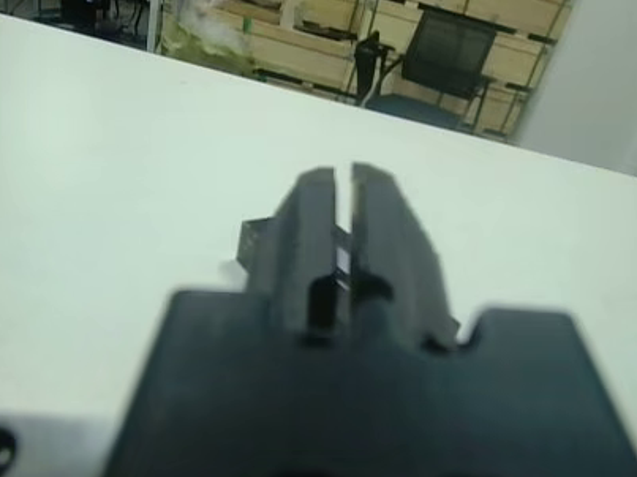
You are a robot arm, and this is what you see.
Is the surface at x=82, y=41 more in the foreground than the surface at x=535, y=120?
Yes.
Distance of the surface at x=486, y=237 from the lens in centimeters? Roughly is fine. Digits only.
37
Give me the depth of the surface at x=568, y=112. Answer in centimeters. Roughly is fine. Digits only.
257
